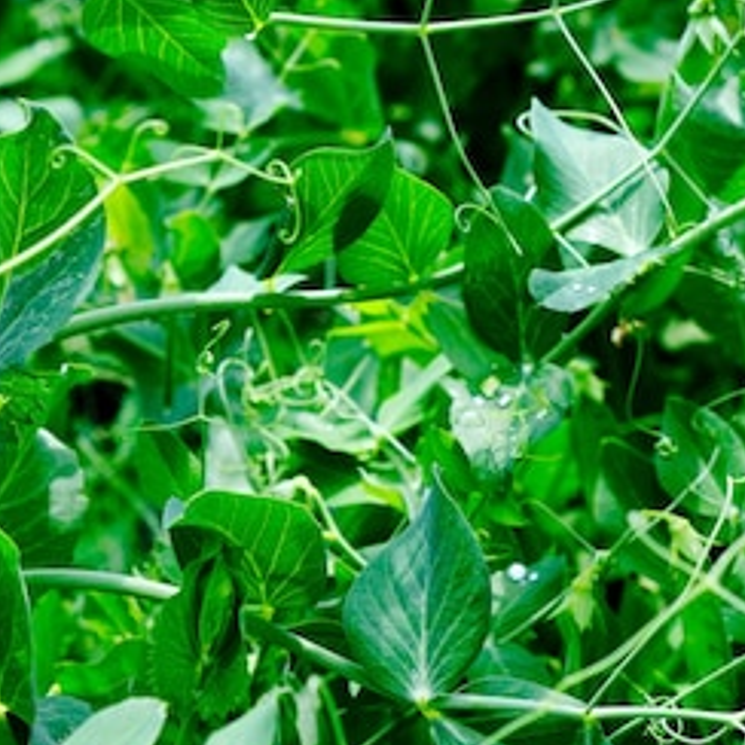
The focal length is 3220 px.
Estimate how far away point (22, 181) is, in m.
0.669
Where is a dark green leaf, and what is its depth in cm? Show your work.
Position in the image: (422, 606)
Edge pixels: (401, 700), (444, 490)
Apparent span = sqrt((444 - 401)^2 + (700 - 490)^2) = 214 px
True span: about 4.3 cm
Distance from the camera = focal length * true span / apparent span = 3220 * 4.3 / 214 = 64.7 cm
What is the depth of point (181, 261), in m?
0.811
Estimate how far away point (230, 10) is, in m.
0.701
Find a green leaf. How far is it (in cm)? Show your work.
Position in the image: (22, 224)
Edge pixels: (19, 367), (41, 111)
Apparent span = sqrt((41 - 19)^2 + (367 - 111)^2) = 257 px
True span: about 5.3 cm
Distance from the camera = focal length * true span / apparent span = 3220 * 5.3 / 257 = 66.4 cm
